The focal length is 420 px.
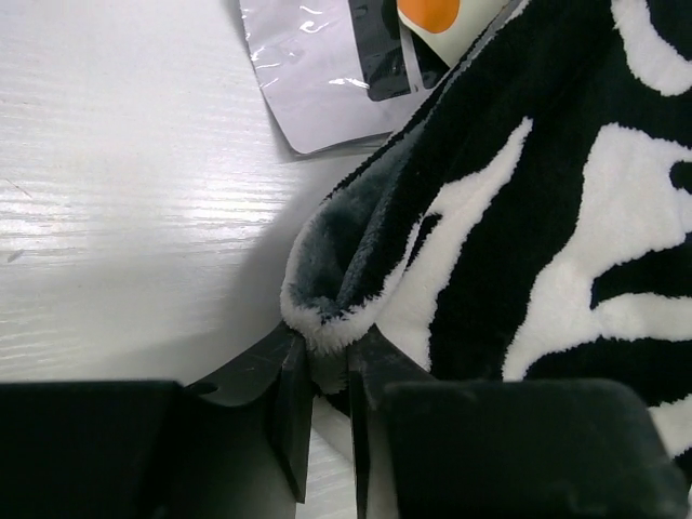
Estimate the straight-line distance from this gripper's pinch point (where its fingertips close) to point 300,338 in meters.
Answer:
0.04

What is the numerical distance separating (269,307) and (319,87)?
81 millimetres

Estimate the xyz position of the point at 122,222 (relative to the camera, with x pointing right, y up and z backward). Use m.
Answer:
(-0.067, 0.013, -0.123)

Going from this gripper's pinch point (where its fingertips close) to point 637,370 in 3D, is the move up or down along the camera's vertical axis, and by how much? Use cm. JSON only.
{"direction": "down", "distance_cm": 3.3}

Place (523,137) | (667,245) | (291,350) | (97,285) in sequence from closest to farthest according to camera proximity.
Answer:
(291,350), (97,285), (523,137), (667,245)

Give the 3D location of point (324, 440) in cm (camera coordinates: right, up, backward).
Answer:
(-0.9, -6.3, -15.3)

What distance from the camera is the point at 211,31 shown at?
0.14 metres

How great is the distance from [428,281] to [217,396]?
0.10 m

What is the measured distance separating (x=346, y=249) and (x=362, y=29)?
0.09 meters

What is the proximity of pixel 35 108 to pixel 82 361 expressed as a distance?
7.1cm

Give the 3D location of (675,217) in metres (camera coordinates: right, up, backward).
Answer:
(0.159, 0.023, -0.204)

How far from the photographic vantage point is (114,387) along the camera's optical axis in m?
0.03

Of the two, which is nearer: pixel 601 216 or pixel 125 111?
pixel 125 111

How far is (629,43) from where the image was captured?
0.19m

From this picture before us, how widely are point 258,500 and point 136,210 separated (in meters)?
0.09

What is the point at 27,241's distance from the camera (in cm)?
11.3

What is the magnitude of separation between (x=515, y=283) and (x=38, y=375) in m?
0.16

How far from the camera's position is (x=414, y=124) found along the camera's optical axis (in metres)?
0.15

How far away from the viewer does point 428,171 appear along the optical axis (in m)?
0.13

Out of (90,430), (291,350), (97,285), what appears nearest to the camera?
(90,430)

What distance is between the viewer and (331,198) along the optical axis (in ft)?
0.46

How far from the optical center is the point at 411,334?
0.504 feet

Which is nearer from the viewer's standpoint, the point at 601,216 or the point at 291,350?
the point at 291,350

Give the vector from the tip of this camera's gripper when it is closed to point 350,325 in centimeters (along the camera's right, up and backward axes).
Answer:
(0.6, 0.1, 4.0)

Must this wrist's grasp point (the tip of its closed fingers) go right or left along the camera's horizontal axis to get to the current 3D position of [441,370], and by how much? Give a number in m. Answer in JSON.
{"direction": "right", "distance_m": 0.040}

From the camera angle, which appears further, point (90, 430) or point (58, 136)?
point (58, 136)

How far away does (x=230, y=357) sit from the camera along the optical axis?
13.8 centimetres
